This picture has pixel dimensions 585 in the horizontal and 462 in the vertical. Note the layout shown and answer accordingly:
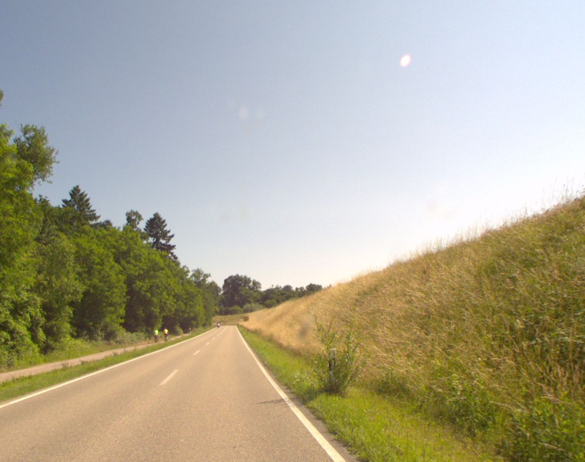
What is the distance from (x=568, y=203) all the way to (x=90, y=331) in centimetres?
3720

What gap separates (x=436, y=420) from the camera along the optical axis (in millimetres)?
6988

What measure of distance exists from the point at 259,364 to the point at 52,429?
11322 mm

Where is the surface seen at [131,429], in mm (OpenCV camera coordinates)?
(-2346, 2816, 6137)

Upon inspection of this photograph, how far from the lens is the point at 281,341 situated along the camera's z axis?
2671cm

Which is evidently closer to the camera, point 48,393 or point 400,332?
point 48,393

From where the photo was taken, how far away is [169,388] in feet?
34.3

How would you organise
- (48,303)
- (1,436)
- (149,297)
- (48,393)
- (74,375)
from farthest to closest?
1. (149,297)
2. (48,303)
3. (74,375)
4. (48,393)
5. (1,436)

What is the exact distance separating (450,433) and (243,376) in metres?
7.94

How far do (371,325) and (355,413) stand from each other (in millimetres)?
9581

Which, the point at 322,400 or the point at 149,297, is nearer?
the point at 322,400

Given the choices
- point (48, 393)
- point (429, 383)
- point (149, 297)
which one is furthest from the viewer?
point (149, 297)

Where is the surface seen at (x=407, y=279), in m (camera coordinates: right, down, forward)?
(4.56, 2.07, 20.44)

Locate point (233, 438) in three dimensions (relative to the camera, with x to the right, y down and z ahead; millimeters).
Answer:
(-799, 2758, 5937)

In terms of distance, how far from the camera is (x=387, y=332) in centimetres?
1265

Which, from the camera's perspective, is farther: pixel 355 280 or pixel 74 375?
pixel 355 280

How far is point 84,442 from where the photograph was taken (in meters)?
5.34

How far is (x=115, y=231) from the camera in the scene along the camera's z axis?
52.1m

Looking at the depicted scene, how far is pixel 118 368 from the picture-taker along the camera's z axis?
626 inches

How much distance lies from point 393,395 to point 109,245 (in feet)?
150

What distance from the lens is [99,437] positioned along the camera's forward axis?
18.5 feet

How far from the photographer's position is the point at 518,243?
14128 mm

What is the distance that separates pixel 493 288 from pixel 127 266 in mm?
43728
